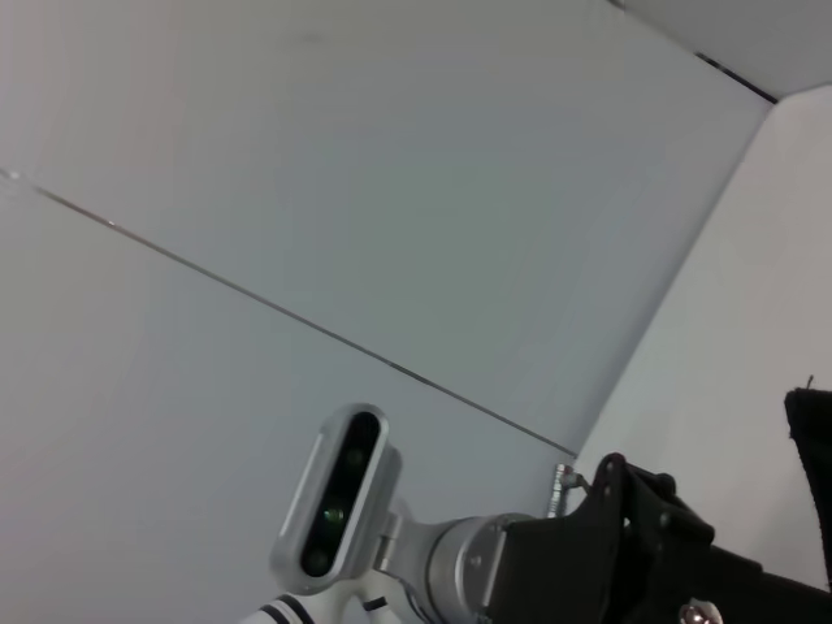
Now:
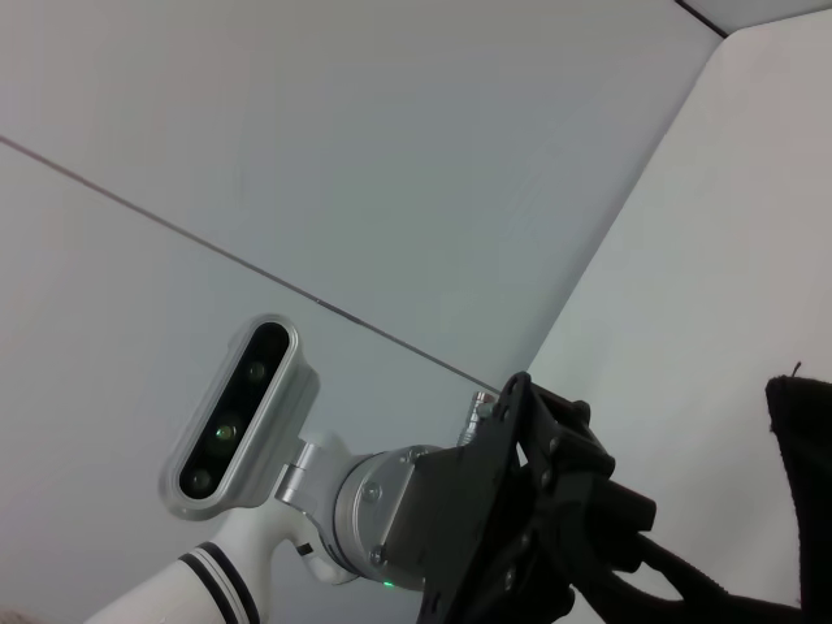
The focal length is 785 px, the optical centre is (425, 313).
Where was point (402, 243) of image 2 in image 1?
[467, 306]
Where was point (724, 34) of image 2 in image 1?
[774, 100]
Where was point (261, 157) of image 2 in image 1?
[335, 230]
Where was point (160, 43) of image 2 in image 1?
[246, 131]
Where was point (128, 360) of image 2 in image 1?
[212, 421]
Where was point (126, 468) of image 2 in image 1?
[210, 525]
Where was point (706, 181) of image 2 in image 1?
[762, 239]
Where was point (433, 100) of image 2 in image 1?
[494, 172]
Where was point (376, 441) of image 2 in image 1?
[445, 499]
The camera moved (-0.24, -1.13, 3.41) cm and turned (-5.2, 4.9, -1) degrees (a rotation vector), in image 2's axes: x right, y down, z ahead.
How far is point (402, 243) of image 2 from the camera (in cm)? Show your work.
In image 1: (467, 306)
Lens distortion: small
Corrected for the turn = (467, 306) rotated by (5.2, -4.9, 1) degrees = (401, 235)
Shift in y = 235 - 243 = -8 px, too small to triangulate
Depth by eye ≈ 76.3 cm
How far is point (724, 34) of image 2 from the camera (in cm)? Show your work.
In image 1: (774, 100)
Lens distortion: small
Corrected for the turn = (774, 100) rotated by (5.2, -4.9, 1) degrees = (709, 36)
Shift in x = 709 - 724 = -15 px
Pixels from centre = 709 - 425 = 284 px
Depth = (focal length · move right - pixels from centre · move ahead) / shift = (785 · (-0.24) - 284 · 3.41) / (-15) = (-188.4 - 968.44) / (-15) = -1156.84 / (-15) = 77.1 cm
